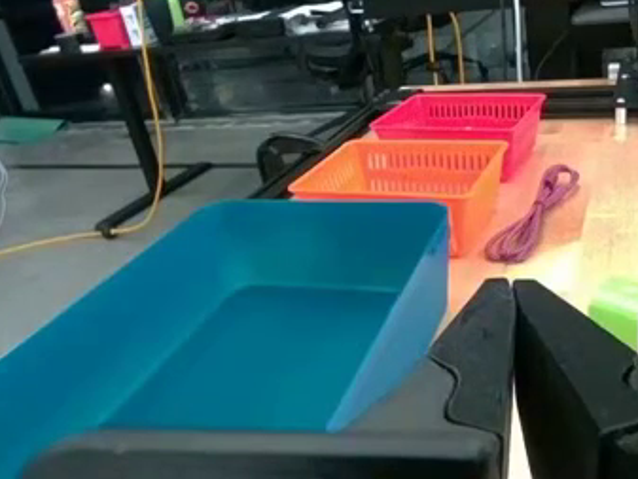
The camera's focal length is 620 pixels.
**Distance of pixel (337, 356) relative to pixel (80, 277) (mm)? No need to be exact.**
2321 mm

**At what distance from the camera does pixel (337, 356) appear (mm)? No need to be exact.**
381 mm

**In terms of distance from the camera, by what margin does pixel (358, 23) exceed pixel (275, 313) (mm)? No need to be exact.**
721 mm

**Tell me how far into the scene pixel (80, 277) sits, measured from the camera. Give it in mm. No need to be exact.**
2524 mm

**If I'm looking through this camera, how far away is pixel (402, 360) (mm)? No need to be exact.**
314 mm

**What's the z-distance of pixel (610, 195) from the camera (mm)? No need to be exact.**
492 mm

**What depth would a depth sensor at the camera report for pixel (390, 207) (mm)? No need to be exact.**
406 mm

